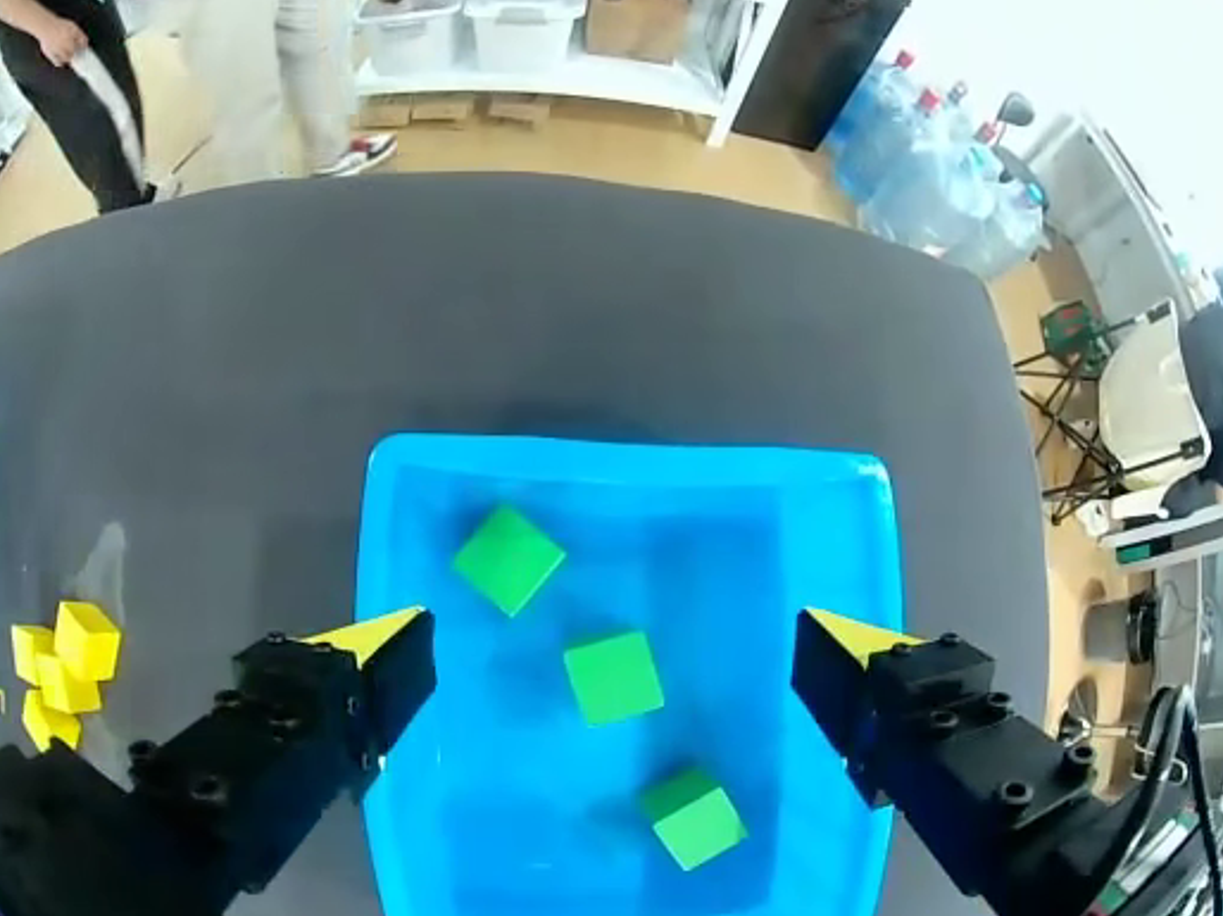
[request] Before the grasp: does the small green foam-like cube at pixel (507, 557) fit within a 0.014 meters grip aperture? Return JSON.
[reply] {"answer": false}
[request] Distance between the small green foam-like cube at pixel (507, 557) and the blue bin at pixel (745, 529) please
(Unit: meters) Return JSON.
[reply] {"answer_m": 0.102}
